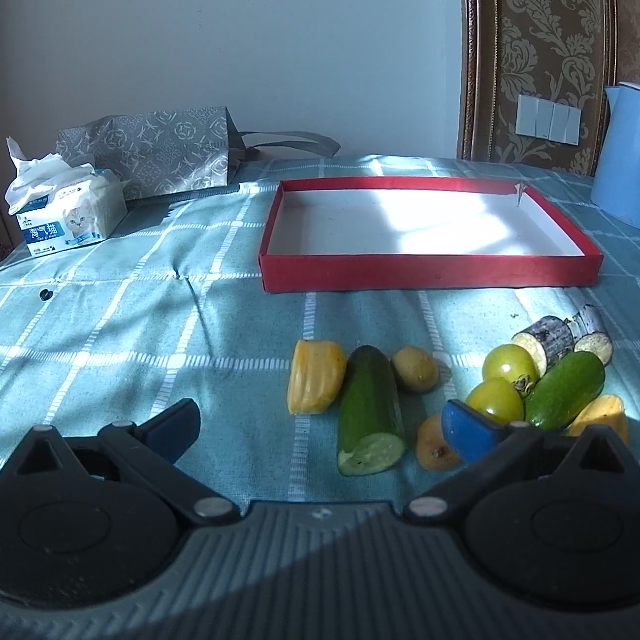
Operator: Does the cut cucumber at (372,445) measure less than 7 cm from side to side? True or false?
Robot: true
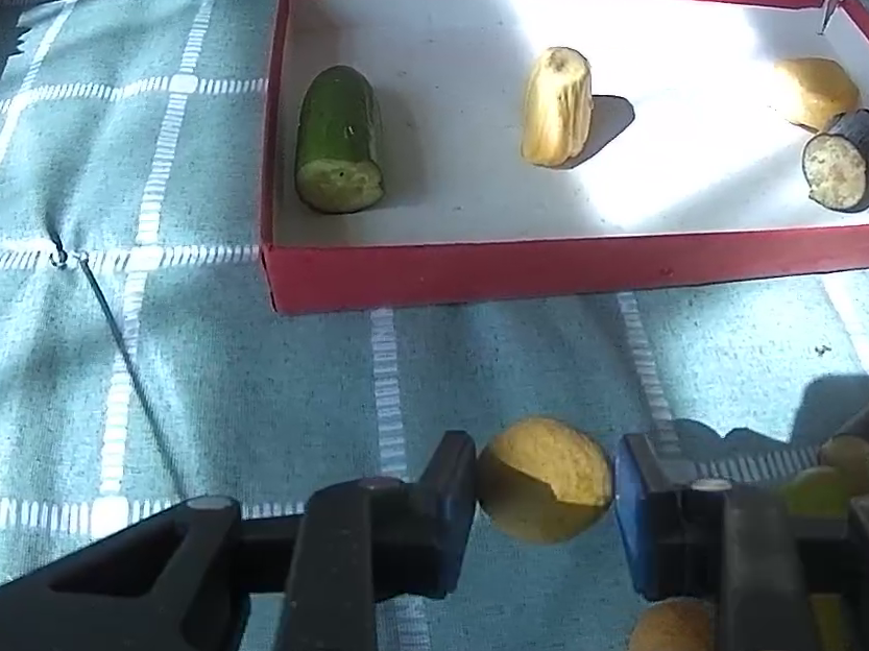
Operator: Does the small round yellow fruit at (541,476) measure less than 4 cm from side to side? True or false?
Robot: true
